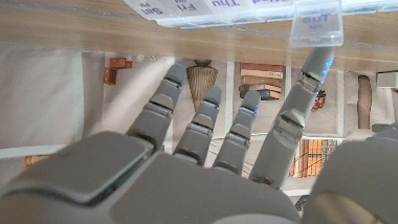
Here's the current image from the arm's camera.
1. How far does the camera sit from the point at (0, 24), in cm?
38.0 cm
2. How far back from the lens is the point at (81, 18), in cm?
32.2 cm
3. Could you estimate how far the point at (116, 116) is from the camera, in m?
0.565 m
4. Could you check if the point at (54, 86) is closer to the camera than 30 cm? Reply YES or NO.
NO
